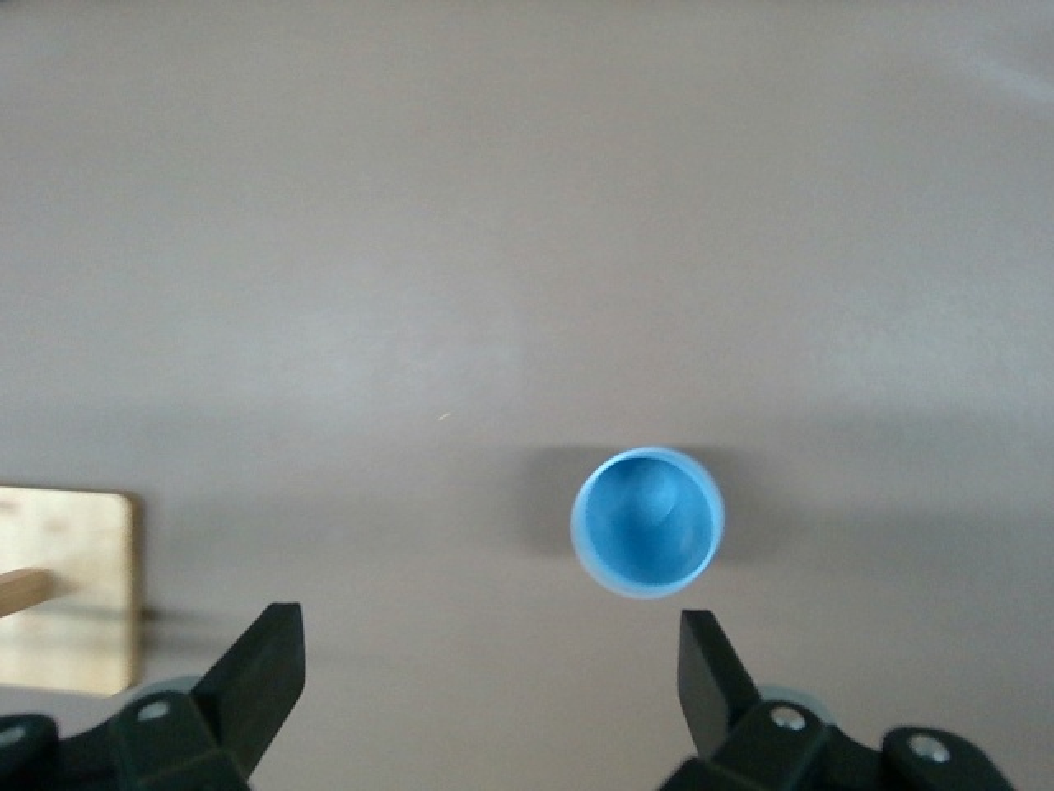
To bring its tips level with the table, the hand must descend 29 cm.
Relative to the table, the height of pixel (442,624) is 0 cm.
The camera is 45 cm above the table.
